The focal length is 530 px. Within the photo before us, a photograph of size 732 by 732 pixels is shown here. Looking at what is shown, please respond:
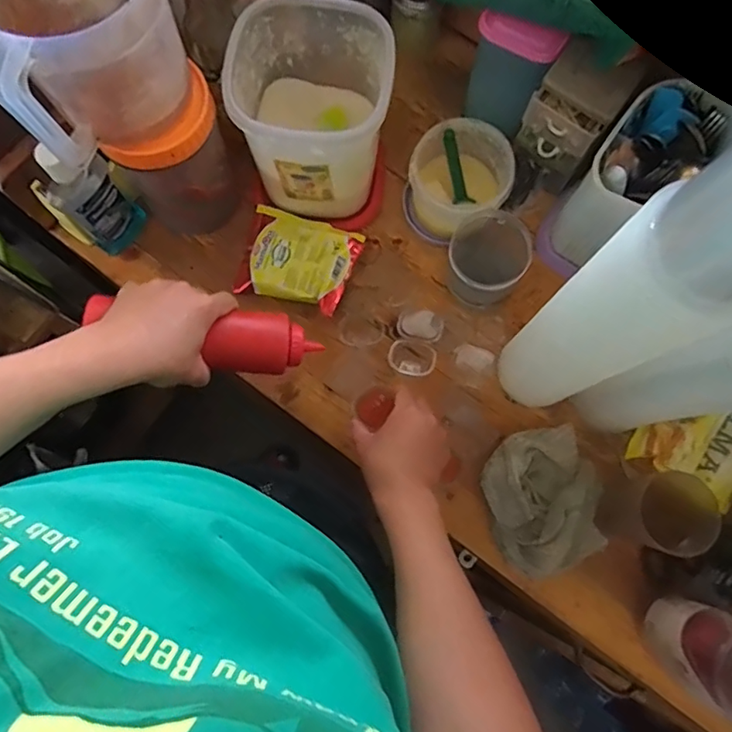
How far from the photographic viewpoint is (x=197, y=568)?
0.283m

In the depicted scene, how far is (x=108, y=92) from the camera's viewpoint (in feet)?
1.440

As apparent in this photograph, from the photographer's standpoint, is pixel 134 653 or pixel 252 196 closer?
pixel 134 653

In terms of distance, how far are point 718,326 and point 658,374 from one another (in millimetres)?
161

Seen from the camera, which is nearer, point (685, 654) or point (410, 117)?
point (685, 654)

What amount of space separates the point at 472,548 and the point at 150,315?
0.429m

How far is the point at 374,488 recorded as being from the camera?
1.656ft

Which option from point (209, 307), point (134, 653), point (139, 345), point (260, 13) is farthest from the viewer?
point (260, 13)

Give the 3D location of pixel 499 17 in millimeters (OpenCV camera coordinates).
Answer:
(145, -379, 575)

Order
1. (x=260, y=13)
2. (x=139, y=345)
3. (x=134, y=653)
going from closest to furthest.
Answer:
(x=134, y=653) → (x=139, y=345) → (x=260, y=13)

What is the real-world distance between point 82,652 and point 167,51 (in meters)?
0.453

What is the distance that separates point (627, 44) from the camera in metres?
0.526

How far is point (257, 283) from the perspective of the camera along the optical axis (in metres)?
0.641

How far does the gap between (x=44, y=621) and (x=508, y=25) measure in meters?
0.660

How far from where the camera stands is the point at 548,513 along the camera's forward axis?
22.80 inches

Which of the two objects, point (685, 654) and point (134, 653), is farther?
point (685, 654)

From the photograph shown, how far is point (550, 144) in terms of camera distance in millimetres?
638

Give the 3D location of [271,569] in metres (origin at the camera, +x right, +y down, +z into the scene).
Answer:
(-0.055, 0.117, 0.305)

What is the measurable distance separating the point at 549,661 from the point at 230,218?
52.74 inches

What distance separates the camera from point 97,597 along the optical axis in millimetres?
249

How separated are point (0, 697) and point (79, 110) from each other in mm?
450

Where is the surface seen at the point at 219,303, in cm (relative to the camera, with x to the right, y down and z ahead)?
(-13.6, -5.8, 49.2)

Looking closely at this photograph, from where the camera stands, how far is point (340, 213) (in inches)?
26.53
